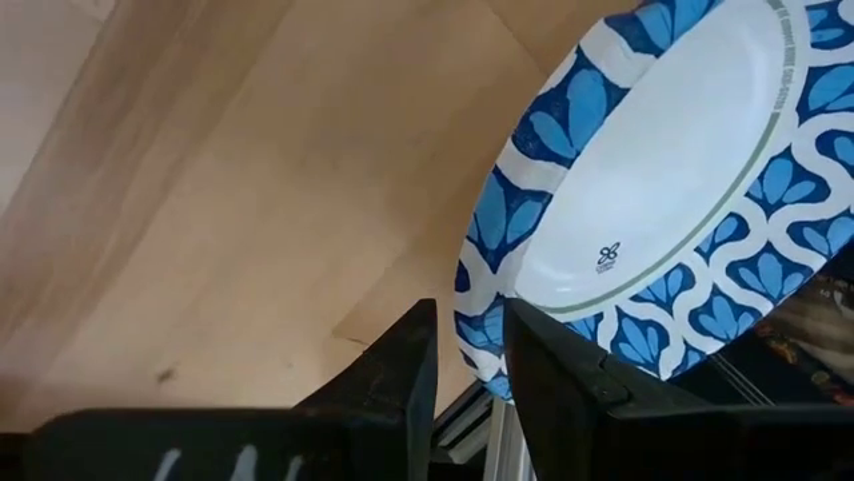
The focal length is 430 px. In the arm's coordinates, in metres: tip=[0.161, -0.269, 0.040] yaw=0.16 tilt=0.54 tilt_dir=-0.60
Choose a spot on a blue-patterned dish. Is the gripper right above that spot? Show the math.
Blue-patterned dish: pixel (662, 319)
Going straight down, the gripper lands at: (470, 320)
Gap right in the image ≈ 0.091 m
Gap up in the image ≈ -0.048 m
Image right, in the arm's axes = (cos(yaw), sin(yaw)) = (cos(0.16), sin(0.16)) = (0.987, 0.159)
Image up, in the arm's axes = (-sin(yaw), cos(yaw)) = (-0.159, 0.987)
Move = gap right × image right + gap up × image up = 0.091 × (0.987, 0.159) + (-0.048) × (-0.159, 0.987) = (0.097, -0.033) m
New position = tip + move = (0.161, -0.269) + (0.097, -0.033) = (0.258, -0.302) m
Length of the move = √(0.097² + (-0.033)²) = 0.102 m
Lined up (within 0.02 m)? 0.102 ≥ 0.02, so no
